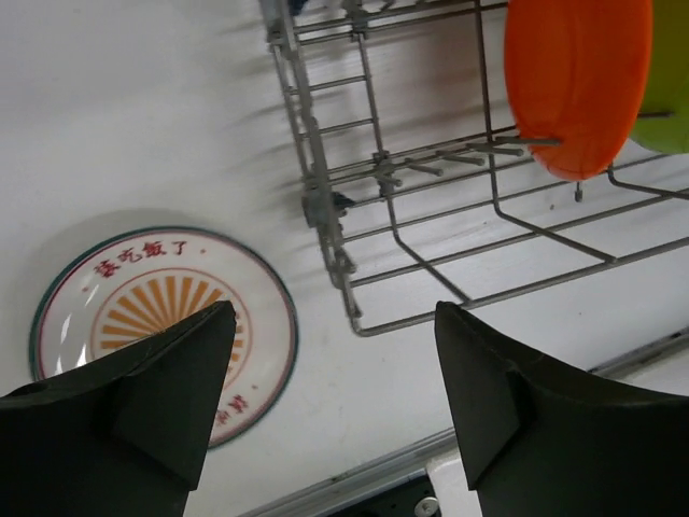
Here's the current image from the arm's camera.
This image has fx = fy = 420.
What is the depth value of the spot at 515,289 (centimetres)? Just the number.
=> 41.3
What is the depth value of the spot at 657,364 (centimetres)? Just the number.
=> 50.1
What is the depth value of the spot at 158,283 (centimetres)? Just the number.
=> 33.3
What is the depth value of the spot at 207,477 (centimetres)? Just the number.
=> 41.3
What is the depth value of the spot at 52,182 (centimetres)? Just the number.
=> 30.1
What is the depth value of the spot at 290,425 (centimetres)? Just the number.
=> 41.5
